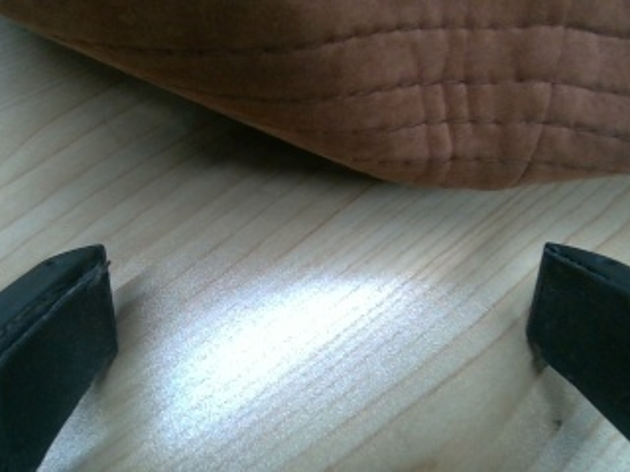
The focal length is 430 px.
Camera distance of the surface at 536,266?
0.110 metres
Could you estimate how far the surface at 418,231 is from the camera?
0.112 metres
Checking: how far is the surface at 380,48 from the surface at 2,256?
0.102 metres
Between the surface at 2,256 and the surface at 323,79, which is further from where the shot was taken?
the surface at 2,256
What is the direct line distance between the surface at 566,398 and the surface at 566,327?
0.025 metres
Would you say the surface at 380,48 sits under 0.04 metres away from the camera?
no
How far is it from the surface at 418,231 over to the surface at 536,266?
0.029 metres
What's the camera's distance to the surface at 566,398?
0.097 metres
